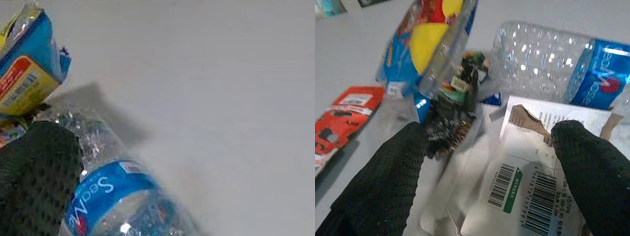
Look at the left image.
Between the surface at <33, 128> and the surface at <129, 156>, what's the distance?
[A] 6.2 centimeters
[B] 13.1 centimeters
[B] 13.1 centimeters

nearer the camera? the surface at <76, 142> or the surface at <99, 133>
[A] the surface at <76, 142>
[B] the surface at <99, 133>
[A] the surface at <76, 142>

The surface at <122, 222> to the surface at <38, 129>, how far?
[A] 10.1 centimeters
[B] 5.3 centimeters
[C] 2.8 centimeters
[A] 10.1 centimeters

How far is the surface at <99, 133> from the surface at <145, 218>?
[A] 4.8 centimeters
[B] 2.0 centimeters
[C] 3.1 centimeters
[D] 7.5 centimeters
[D] 7.5 centimeters

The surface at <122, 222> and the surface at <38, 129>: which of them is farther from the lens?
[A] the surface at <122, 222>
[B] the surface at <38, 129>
[A] the surface at <122, 222>

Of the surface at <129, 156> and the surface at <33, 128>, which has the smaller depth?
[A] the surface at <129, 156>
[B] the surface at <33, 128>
[B] the surface at <33, 128>

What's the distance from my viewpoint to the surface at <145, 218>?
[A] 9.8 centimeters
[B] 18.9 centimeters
[B] 18.9 centimeters

